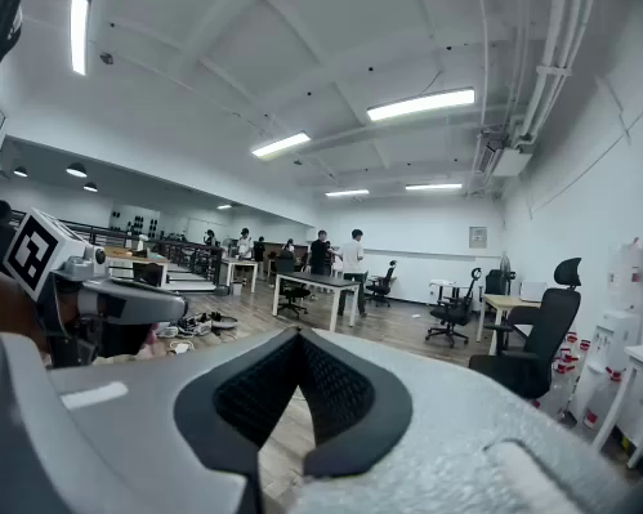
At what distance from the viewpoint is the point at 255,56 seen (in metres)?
1.745

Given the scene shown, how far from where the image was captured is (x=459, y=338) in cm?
276.9

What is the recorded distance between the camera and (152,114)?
2279mm

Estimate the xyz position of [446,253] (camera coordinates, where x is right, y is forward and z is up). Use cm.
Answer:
(325.6, 473.3, 4.7)

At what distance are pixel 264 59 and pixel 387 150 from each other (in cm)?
286.8

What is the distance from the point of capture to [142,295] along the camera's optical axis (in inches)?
5.39

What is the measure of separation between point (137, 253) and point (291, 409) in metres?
2.664

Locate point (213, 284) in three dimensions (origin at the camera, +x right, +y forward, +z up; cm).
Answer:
(-246.6, 408.5, -66.7)

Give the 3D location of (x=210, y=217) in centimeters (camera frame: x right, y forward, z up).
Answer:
(-315.6, 495.2, 110.7)

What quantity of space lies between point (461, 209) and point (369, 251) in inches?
111.82

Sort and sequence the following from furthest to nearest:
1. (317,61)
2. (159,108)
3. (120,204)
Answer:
(120,204)
(159,108)
(317,61)

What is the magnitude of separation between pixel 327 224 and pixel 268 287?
2933 mm

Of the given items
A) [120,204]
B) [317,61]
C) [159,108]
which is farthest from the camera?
[120,204]

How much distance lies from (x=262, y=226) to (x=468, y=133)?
5455 millimetres

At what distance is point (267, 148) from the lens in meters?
2.831

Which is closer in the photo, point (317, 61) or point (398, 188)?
point (317, 61)

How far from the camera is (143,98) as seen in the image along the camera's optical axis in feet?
6.363

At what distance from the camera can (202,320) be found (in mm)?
2128

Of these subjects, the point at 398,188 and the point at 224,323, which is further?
the point at 398,188

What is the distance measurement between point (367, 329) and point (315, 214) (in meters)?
4.151

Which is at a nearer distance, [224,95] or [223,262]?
[224,95]

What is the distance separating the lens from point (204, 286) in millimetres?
3760

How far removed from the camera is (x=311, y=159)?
14.276 feet
